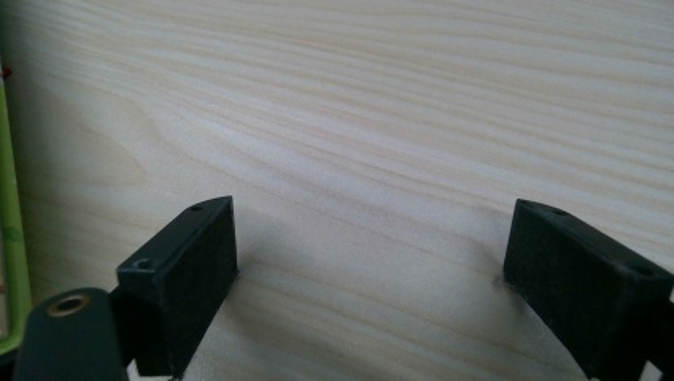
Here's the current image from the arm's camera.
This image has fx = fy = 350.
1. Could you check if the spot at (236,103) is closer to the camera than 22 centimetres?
Yep.
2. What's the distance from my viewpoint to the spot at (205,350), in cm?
Roughly 9.0 centimetres.
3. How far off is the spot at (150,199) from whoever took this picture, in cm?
Roughly 11.2 centimetres.
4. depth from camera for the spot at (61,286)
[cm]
Roughly 9.8 centimetres.
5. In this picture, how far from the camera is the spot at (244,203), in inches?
Roughly 4.4 inches.
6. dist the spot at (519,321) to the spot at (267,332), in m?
Roughly 0.068 metres.
